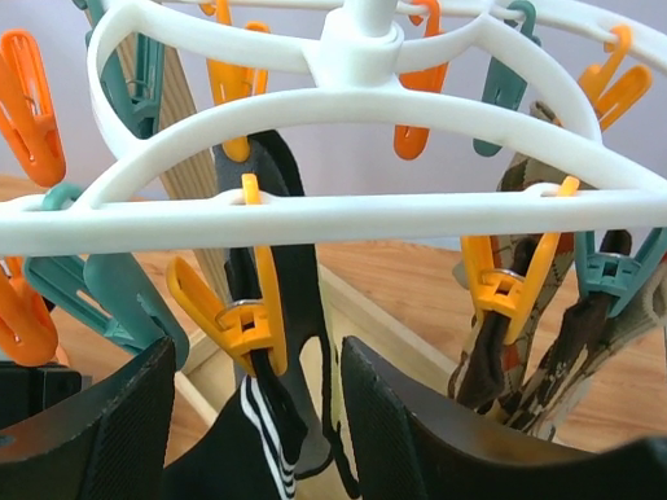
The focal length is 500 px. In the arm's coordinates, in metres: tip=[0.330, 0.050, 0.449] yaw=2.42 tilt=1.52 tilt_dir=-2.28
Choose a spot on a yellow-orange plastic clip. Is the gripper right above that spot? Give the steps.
Yellow-orange plastic clip: pixel (246, 327)
Where the gripper would land: (258, 351)
Error right in the picture: about -0.003 m
Error up in the picture: about 0.005 m
Picture right, in the arm's axes = (cos(yaw), sin(yaw)) = (cos(2.42), sin(2.42)) = (-0.751, 0.661)
Picture up, in the arm's axes = (-sin(yaw), cos(yaw)) = (-0.661, -0.751)
Move = error right * picture right + error up * picture up = -0.003 * (-0.751, 0.661) + 0.005 * (-0.661, -0.751) = (-0.001, -0.006) m
Target = tip + move = (0.330, 0.050) + (-0.001, -0.006) = (0.329, 0.044) m
Length of the move = sqrt((-0.001)^2 + (-0.006)^2) = 0.006 m
Lined up (within 0.02 m)? 0.006 < 0.02, so yes
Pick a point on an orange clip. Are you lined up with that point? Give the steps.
Orange clip: pixel (7, 77)
Where the gripper would land: (258, 351)
Error right in the picture: about -0.085 m
Error up in the picture: about 0.093 m
Picture right, in the arm's axes = (cos(yaw), sin(yaw)) = (cos(2.42), sin(2.42)) = (-0.751, 0.661)
Picture up, in the arm's axes = (-sin(yaw), cos(yaw)) = (-0.661, -0.751)
Move = error right * picture right + error up * picture up = -0.085 * (-0.751, 0.661) + 0.093 * (-0.661, -0.751) = (0.002, -0.126) m
Target = tip + move = (0.330, 0.050) + (0.002, -0.126) = (0.332, -0.076) m
Length of the move = sqrt(0.002^2 + (-0.126)^2) = 0.126 m
Lined up (within 0.02 m)? 0.126 >= 0.02, so no
